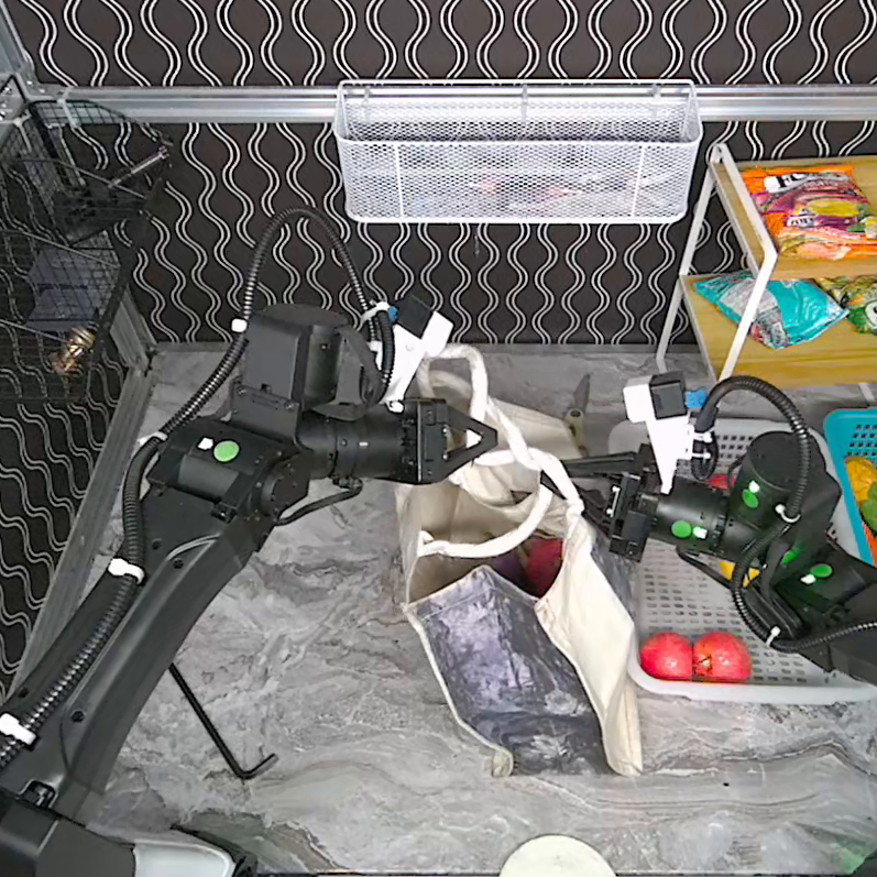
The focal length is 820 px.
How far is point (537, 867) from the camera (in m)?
0.79
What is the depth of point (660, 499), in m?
0.67
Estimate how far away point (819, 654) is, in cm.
60.4
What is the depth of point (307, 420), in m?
0.59
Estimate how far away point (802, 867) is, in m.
0.80
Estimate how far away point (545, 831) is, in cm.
81.5
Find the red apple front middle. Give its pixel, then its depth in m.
(719, 657), 0.867 m
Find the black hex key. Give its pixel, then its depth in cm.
(179, 673), 91.3 cm
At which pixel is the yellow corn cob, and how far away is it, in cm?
(865, 473), 102.1 cm
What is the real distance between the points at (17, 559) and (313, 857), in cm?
49.1
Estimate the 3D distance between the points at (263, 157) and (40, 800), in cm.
83.2
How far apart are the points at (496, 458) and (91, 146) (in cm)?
69.1
